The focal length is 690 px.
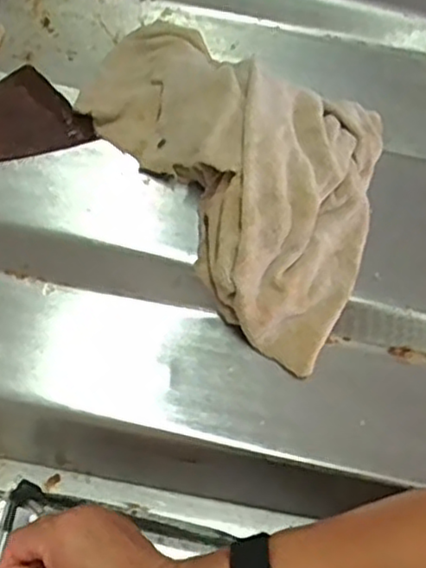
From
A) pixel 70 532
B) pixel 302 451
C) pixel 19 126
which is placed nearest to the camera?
pixel 70 532

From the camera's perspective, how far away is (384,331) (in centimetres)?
48.7

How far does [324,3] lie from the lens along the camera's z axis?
66.4 cm

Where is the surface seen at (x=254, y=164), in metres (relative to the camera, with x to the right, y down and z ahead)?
(0.026, -0.076, 0.456)

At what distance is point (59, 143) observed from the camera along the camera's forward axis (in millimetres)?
502

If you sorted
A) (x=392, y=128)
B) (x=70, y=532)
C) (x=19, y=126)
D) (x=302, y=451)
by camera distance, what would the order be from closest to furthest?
1. (x=70, y=532)
2. (x=302, y=451)
3. (x=19, y=126)
4. (x=392, y=128)

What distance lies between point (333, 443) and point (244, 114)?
224 mm

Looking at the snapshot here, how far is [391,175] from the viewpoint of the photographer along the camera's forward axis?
0.532 meters

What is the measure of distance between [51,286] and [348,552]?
257mm

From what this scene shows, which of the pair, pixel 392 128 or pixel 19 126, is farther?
pixel 392 128

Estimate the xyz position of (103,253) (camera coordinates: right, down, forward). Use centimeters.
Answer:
(-7.6, -2.1, 47.5)

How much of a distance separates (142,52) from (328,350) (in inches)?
11.93

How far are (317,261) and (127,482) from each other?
21.2 centimetres

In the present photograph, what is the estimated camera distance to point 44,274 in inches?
18.63

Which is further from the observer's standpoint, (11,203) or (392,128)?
(392,128)

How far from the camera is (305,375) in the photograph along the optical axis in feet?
1.525

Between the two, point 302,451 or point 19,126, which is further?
point 19,126

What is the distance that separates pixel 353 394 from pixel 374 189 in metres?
0.152

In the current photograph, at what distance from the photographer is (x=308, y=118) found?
49.3cm

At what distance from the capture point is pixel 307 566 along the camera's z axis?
358 mm

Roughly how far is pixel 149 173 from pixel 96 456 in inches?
8.34

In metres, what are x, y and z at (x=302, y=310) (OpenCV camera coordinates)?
(0.058, 0.018, 0.465)

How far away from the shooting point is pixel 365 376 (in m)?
0.478
